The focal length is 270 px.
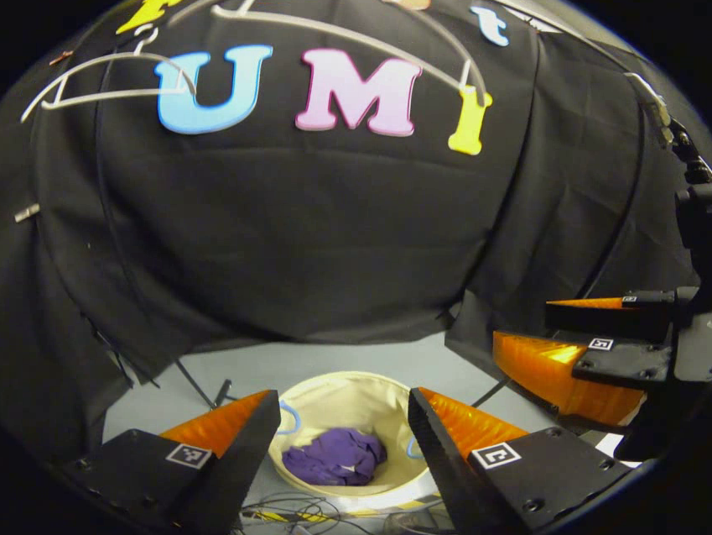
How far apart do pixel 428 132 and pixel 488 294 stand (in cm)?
83.9

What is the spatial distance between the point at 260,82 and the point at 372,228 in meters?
0.583

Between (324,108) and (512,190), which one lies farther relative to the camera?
(512,190)

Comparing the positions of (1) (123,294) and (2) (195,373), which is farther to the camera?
(2) (195,373)

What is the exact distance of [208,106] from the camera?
48.2cm

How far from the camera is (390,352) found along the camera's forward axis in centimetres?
114.2

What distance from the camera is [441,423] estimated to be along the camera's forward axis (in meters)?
0.097

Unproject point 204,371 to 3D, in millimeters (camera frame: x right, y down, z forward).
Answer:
(-652, 510, 942)

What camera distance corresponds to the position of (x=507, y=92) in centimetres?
61.1

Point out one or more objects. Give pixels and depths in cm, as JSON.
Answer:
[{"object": "pale grey floor", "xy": [345, 357], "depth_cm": 109.2}]

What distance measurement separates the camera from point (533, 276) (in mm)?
929

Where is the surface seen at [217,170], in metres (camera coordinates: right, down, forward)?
(-0.358, -0.291, 0.590)

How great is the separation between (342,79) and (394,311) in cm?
94.8

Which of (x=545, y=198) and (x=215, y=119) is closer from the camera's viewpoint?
(x=215, y=119)

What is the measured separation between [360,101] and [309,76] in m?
0.156

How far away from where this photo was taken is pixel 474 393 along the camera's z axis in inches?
39.39

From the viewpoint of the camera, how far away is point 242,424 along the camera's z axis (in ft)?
0.303

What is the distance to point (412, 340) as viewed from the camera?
3.966 ft
